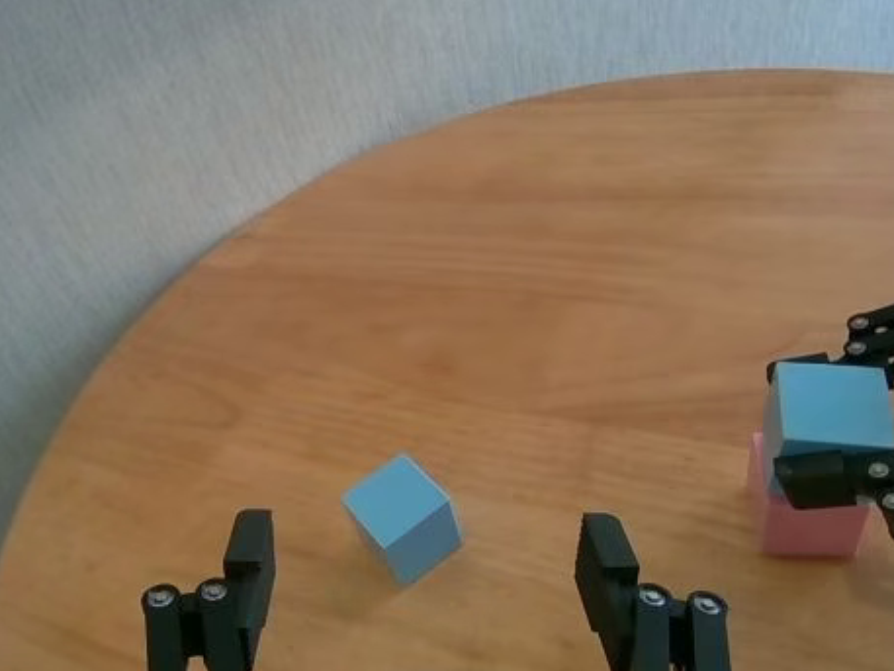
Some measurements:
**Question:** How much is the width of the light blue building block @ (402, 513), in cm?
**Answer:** 3.3 centimetres

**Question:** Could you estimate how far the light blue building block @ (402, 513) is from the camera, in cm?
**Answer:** 27.7 centimetres

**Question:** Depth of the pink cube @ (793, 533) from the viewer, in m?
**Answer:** 0.252 metres

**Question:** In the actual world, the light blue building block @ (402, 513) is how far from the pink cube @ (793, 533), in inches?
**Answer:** 5.2 inches

